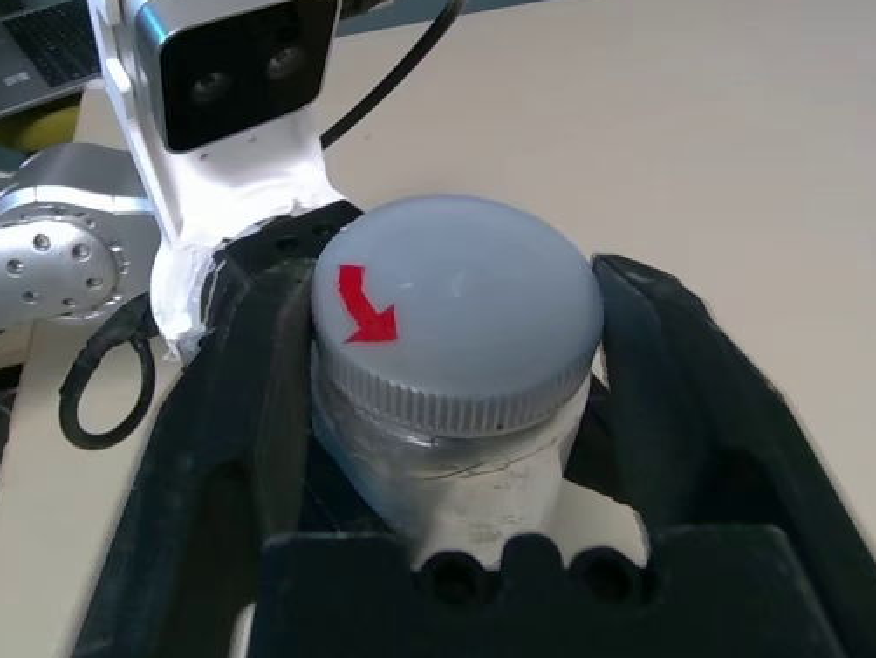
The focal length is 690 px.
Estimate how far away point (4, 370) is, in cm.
141.4
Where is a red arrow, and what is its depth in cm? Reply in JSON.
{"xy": [377, 327], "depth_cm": 11.4}
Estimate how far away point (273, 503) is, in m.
0.084
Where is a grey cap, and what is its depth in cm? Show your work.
Position in the image: (458, 309)
Edges: (314, 316), (602, 316)
Size in the image = 602 - 314 = 288 px
Physical size ≈ 4.9 cm
Distance from the camera = focal length × physical size / size in the image = 690 × 4.9 / 288 = 11.7 cm
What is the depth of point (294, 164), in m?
0.217
